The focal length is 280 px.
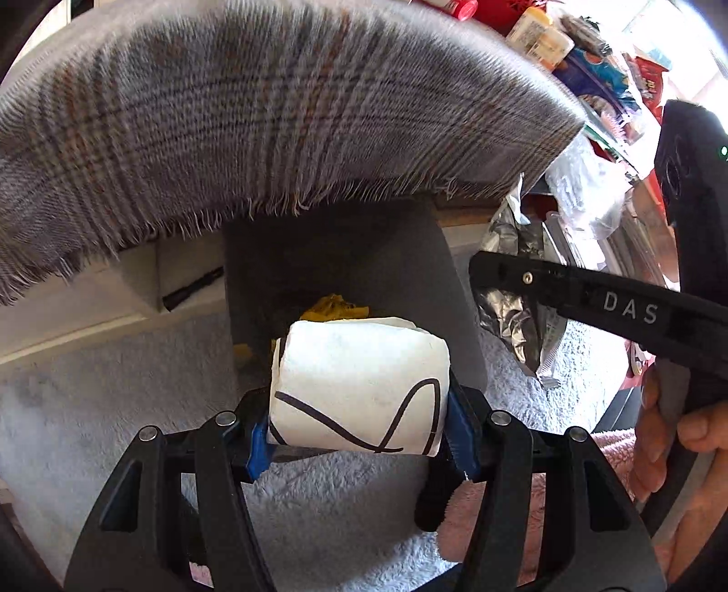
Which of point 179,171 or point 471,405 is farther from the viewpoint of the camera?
point 179,171

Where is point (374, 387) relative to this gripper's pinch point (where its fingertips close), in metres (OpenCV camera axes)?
(0.003, -0.005, -0.046)

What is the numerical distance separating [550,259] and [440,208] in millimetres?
395

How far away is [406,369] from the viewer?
8.9 cm

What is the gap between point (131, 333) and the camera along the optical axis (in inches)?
11.81

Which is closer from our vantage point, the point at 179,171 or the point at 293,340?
the point at 293,340

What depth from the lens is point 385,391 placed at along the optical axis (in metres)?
0.085

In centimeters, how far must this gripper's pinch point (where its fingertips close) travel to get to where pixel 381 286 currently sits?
9.2

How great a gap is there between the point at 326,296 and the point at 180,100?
152 millimetres

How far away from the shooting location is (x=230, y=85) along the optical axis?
8.6 cm

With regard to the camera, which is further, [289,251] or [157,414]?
[157,414]

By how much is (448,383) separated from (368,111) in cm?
14.2

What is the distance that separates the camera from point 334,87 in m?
0.110

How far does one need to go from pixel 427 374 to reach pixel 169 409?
384 mm

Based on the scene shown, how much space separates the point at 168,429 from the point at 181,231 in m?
0.303

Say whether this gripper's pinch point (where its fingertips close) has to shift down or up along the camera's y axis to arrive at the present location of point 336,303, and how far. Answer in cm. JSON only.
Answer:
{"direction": "up", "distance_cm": 2.8}

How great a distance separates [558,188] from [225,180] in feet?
1.494

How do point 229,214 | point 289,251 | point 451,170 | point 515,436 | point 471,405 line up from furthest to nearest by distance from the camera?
point 451,170 > point 289,251 > point 229,214 > point 471,405 > point 515,436

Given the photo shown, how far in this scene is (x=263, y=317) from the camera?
6.90 inches

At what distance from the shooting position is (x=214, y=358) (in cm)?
34.1

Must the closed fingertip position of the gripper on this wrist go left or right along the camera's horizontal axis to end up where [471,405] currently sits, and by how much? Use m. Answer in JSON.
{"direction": "right", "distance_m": 0.035}

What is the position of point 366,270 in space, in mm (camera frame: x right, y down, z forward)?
(1, -17, 212)

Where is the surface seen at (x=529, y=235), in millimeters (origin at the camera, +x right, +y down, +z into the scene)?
(82, -29, 120)

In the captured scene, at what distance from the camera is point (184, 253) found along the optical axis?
12.92 inches

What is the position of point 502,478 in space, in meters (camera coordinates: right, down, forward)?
(0.032, 0.043, 0.049)

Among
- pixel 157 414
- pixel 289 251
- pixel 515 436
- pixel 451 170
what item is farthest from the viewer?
pixel 157 414

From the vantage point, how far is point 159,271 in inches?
12.13
